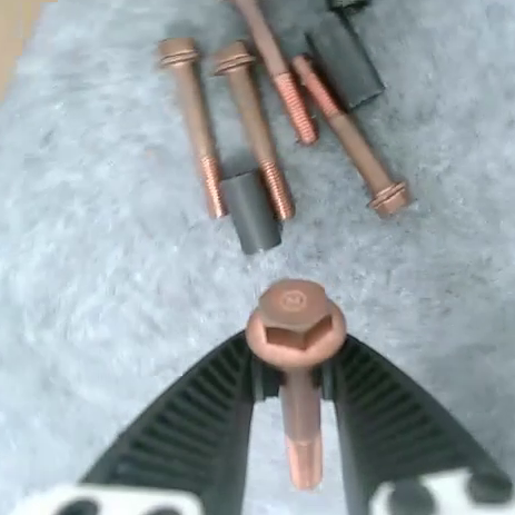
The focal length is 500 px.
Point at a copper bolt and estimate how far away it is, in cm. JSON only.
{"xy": [231, 61], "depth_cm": 19.7}
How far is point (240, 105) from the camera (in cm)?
20.5
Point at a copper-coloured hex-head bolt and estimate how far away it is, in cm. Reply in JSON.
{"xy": [296, 329], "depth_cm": 11.1}
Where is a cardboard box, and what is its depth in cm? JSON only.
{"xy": [5, 11], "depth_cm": 19.6}
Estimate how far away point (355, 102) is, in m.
0.196
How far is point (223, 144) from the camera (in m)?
0.220
